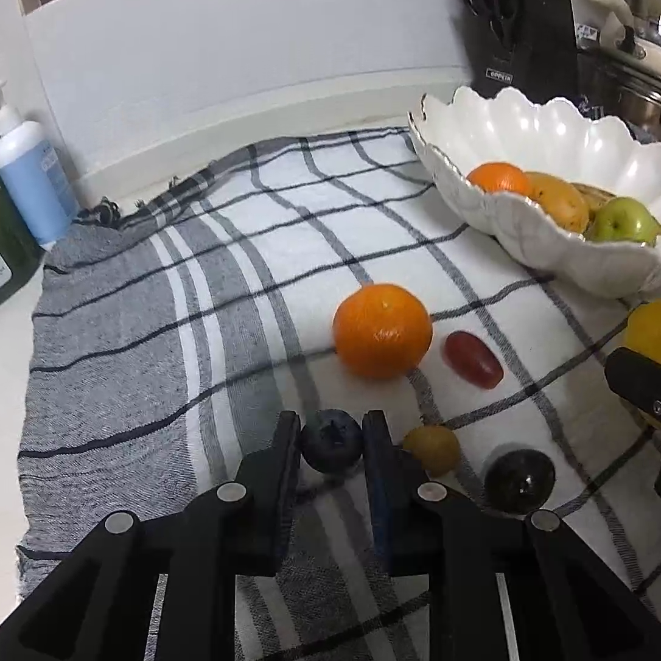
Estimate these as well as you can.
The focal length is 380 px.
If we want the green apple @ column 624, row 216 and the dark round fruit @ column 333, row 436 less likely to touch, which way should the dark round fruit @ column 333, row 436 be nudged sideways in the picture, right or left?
left
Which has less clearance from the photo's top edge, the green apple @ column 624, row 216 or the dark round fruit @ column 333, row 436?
the green apple
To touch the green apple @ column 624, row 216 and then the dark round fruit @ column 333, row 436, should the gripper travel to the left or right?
left
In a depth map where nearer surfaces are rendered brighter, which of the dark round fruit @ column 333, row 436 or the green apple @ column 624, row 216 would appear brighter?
the dark round fruit
